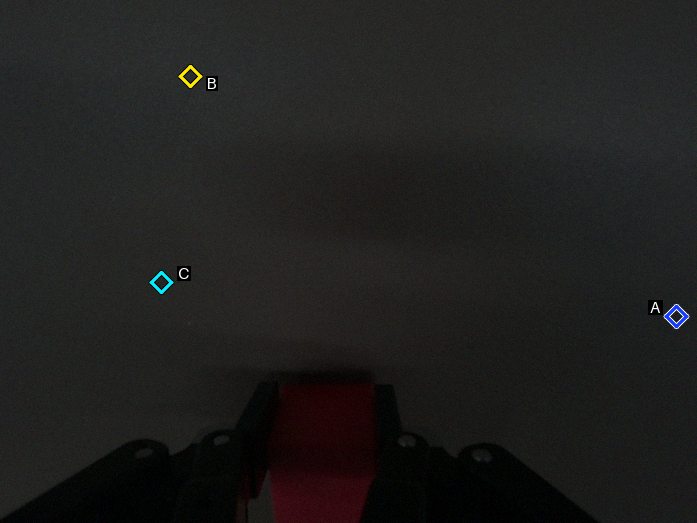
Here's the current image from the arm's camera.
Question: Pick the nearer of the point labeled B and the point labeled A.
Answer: The point labeled B is closest.

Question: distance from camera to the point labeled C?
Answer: 15.2 centimeters or so.

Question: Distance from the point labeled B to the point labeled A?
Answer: approx 18.9 centimeters

